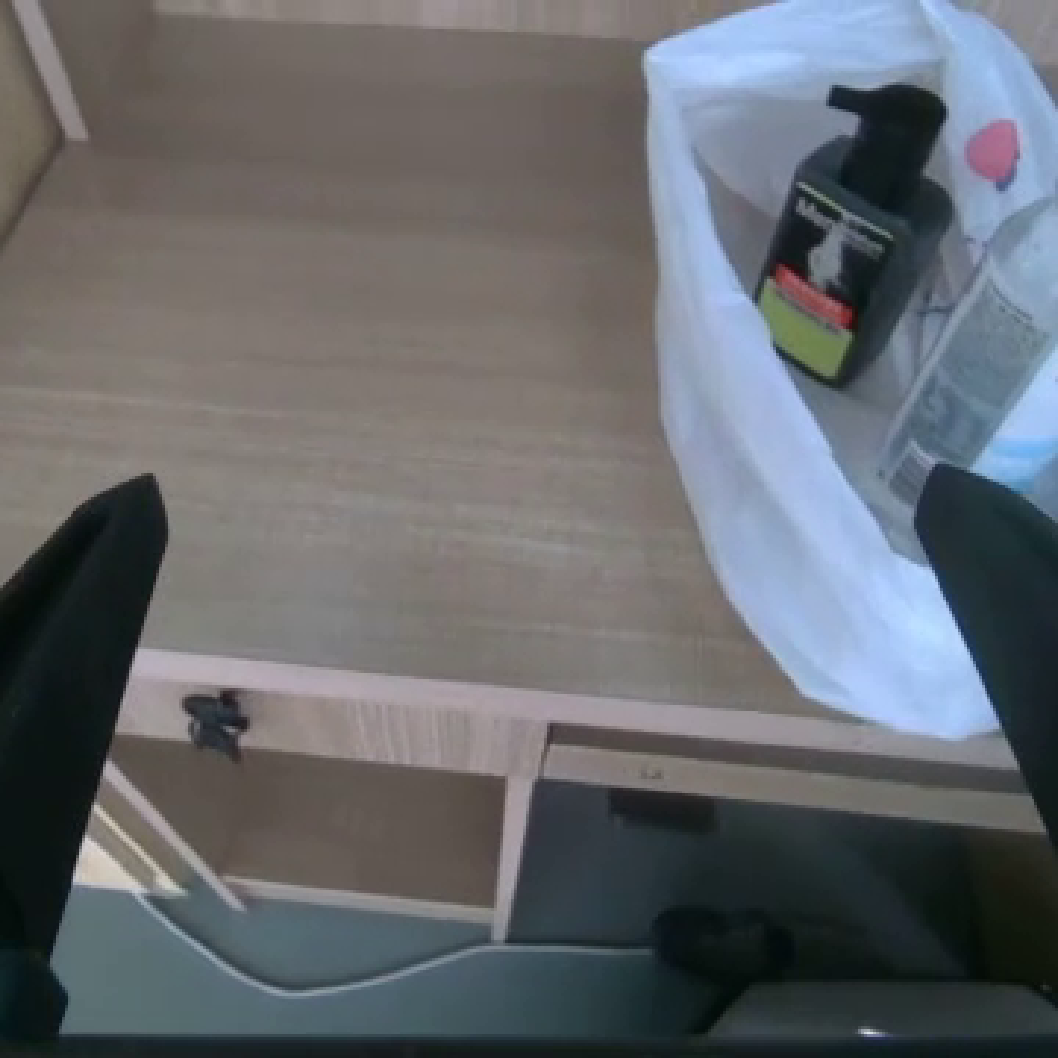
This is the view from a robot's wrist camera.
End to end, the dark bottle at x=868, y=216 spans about 13.2 cm.
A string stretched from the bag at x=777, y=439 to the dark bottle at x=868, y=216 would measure 13.9 cm.
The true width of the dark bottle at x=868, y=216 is 6.8 cm.
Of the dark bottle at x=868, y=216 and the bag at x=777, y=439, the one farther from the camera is the dark bottle.
